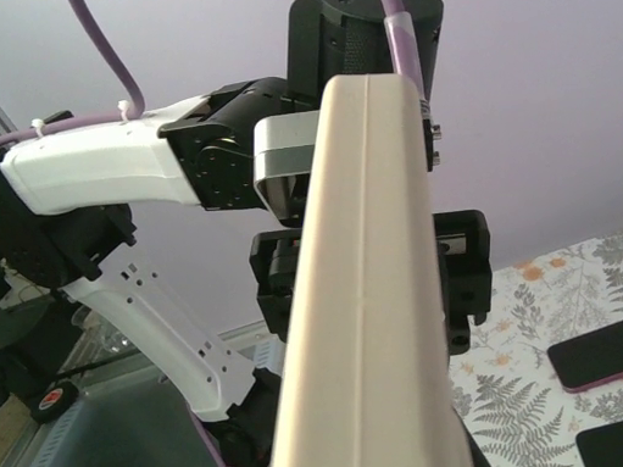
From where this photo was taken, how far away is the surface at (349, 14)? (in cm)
approximately 22.5 cm

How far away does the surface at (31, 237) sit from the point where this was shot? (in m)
approximately 0.439 m

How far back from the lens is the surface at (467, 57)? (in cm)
approximately 66.5 cm

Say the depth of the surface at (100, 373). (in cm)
approximately 102.3 cm

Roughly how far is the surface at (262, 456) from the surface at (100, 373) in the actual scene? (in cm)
approximately 58.0 cm

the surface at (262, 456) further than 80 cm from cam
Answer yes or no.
no

